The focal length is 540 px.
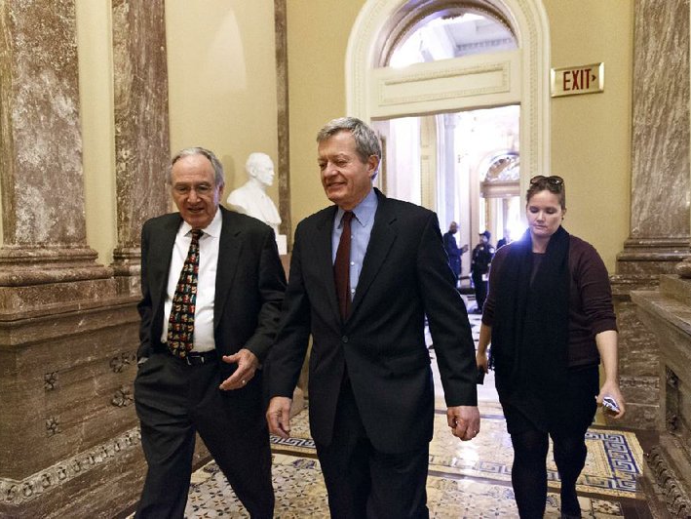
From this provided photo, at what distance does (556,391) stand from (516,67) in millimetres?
3522

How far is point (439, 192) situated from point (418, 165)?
1166mm

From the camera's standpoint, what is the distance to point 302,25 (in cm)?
557

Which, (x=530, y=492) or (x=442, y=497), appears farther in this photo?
(x=442, y=497)

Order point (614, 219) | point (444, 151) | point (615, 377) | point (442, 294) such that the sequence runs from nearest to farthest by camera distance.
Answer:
point (442, 294) → point (615, 377) → point (614, 219) → point (444, 151)

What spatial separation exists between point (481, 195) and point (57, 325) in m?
19.0

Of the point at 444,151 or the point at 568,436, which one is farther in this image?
the point at 444,151

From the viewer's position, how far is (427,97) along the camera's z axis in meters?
5.29

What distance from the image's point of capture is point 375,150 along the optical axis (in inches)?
71.5

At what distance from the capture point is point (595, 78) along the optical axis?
447 centimetres

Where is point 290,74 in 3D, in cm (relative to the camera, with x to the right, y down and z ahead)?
(-56, -191, 565)

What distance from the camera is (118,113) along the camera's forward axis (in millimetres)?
3488

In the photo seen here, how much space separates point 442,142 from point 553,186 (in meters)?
11.9

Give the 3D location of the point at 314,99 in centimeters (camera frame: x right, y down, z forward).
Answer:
(-32, -163, 556)

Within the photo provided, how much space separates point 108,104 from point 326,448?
8.93 ft

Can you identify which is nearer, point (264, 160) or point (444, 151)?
point (264, 160)

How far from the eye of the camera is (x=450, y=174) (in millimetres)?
14602

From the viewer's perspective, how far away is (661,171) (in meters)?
4.27

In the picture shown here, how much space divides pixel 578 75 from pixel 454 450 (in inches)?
125

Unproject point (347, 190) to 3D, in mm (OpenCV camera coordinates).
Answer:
(7, -223, 1772)

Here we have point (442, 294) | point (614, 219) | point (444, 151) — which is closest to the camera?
point (442, 294)

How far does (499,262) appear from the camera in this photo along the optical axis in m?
2.44

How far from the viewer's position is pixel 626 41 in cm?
440
